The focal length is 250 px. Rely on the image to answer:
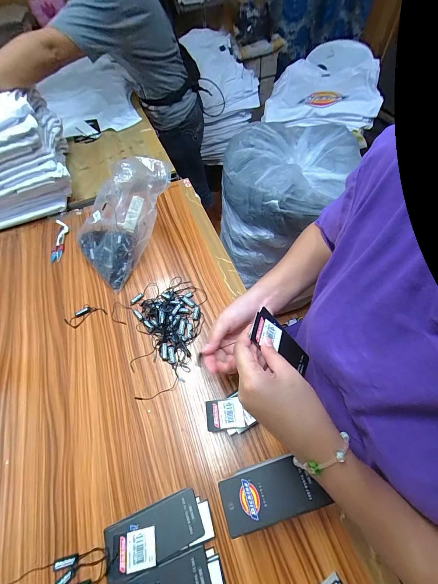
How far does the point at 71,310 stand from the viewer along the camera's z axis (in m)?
0.479

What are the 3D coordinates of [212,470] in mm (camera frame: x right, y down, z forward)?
(-8, 242, 337)

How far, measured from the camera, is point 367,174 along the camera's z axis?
245 mm

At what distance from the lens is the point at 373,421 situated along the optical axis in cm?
24.0

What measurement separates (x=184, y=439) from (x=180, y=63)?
3.864ft

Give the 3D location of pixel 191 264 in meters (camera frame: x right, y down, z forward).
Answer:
(-0.059, -0.058, 0.530)

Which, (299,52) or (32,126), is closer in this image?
(32,126)

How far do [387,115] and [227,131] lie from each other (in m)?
1.481

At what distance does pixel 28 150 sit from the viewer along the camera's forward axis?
510 mm

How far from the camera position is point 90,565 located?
294mm

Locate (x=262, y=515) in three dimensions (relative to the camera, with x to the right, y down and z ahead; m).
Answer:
(0.046, 0.238, 0.264)

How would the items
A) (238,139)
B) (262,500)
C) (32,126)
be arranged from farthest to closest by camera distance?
(238,139), (32,126), (262,500)

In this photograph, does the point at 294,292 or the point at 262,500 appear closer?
the point at 262,500

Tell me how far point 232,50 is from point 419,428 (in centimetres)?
206.6

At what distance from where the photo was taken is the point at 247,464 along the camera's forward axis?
33.7 cm

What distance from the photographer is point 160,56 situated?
78.6cm

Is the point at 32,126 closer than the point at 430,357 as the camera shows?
No

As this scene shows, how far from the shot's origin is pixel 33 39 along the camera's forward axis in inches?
21.19

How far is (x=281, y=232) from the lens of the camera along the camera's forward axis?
2.646 ft

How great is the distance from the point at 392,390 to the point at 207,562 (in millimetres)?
290

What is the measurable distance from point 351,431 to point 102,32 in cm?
98.8

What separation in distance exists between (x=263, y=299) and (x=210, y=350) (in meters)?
0.105

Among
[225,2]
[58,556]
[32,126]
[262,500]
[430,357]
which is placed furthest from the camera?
[225,2]
